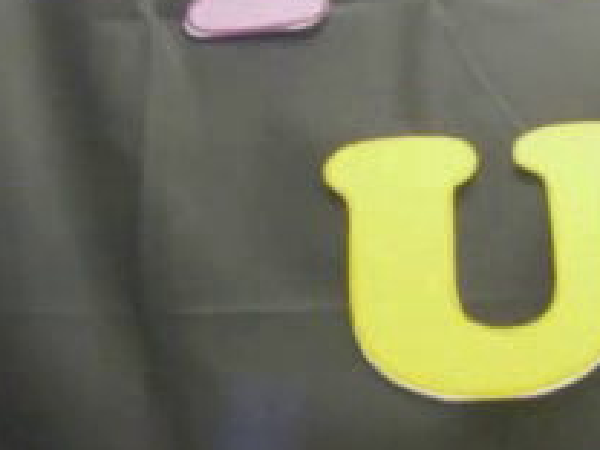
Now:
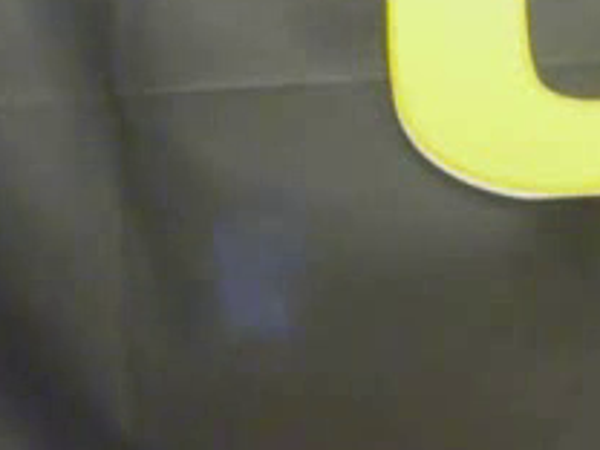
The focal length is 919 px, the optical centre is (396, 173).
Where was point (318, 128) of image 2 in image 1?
[298, 345]
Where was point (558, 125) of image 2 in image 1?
[477, 346]
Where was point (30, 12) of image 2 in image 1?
[75, 236]
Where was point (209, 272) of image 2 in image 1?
[215, 445]
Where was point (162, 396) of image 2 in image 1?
out of view
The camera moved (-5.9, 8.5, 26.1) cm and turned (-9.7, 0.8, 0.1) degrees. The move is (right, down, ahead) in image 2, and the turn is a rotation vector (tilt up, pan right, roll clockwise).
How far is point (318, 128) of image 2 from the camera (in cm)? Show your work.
In image 1: (298, 345)
Lens distortion: too large to triangulate
Depth by eye: about 80.5 cm
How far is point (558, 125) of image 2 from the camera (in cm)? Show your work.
In image 1: (477, 346)
Lens distortion: too large to triangulate
Depth by eye: about 76.7 cm
